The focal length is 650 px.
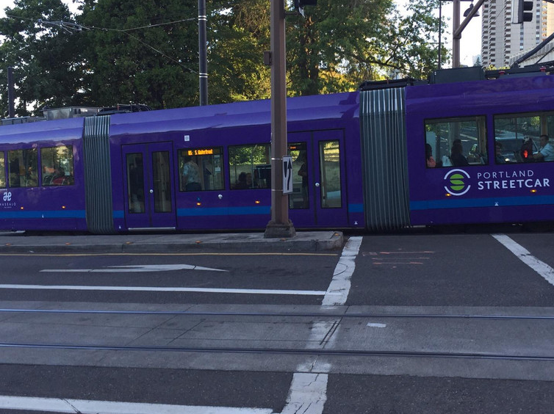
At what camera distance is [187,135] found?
1574 cm

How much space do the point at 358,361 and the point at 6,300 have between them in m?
6.07

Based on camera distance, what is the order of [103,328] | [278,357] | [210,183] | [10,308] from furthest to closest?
1. [210,183]
2. [10,308]
3. [103,328]
4. [278,357]

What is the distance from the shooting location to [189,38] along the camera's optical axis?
109ft

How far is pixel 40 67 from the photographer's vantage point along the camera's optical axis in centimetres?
3639

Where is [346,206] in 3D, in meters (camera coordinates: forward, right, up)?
(14.32, 1.53, 0.01)

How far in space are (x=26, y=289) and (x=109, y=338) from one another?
151 inches

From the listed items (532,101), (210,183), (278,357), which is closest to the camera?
(278,357)

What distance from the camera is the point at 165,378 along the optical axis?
5.95 meters

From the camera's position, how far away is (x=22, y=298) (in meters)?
9.91

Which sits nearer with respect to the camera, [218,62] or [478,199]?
[478,199]

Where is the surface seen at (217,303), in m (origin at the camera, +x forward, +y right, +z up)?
(8.71, -0.79, -1.27)

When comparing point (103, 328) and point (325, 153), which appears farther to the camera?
point (325, 153)

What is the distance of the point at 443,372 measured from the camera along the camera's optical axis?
18.5 feet

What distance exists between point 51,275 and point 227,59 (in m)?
21.9

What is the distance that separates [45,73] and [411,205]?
1130 inches

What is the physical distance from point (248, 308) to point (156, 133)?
8852 mm

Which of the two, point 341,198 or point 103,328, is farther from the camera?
point 341,198

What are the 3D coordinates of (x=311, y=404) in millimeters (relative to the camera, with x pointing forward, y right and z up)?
(5128, 273, -1525)

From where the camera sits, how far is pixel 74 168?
17.4m

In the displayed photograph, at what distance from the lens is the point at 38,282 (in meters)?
11.1

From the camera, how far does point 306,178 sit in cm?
1459

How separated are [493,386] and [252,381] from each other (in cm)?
200
